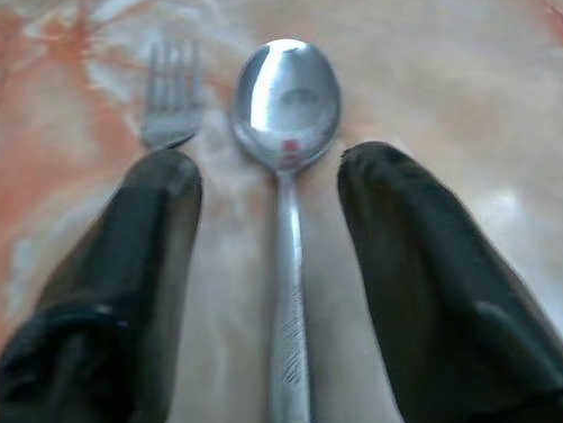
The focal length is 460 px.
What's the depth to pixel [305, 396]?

10.2cm, roughly.

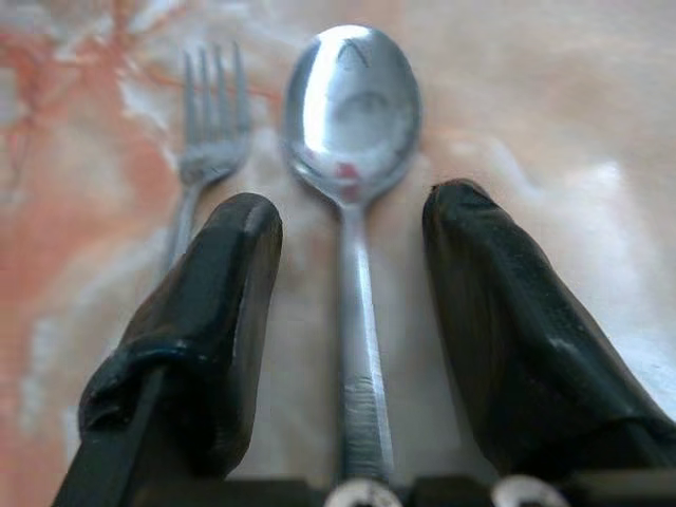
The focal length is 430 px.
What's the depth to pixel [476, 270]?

7.3cm, roughly.

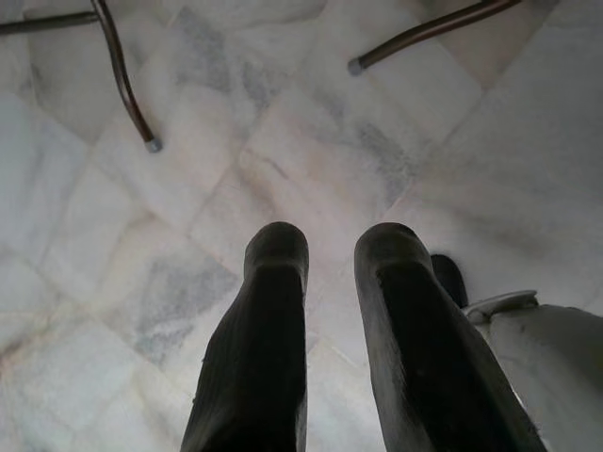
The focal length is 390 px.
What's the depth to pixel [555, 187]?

54.9cm, roughly.

